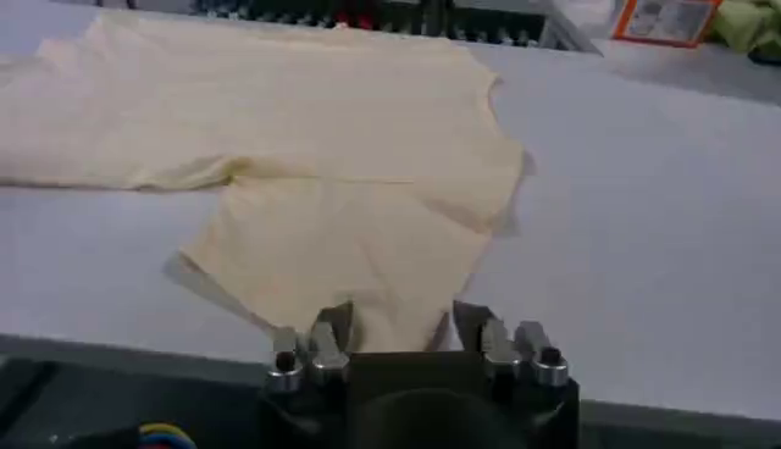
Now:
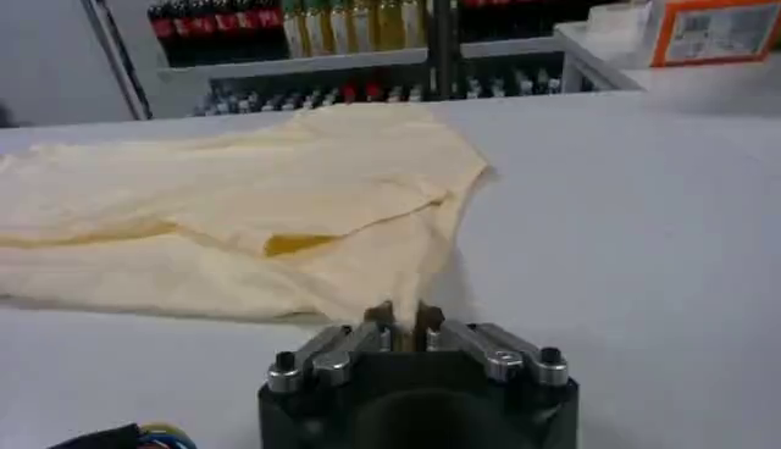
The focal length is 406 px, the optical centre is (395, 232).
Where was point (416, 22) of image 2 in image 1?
out of view
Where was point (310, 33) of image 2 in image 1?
out of view
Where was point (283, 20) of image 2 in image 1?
out of view
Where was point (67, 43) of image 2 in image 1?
out of view
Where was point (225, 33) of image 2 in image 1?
out of view
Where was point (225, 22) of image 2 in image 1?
out of view
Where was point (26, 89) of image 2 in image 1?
out of view
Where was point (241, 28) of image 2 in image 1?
out of view
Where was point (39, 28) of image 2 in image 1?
out of view
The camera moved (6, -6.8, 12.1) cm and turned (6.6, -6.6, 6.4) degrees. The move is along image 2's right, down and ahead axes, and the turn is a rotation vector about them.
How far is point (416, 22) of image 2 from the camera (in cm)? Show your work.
In image 1: out of view, so can't triangulate
Depth by eye ≈ 117.0 cm
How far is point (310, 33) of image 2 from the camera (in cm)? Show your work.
In image 1: out of view, so can't triangulate
Depth by eye ≈ 121.3 cm
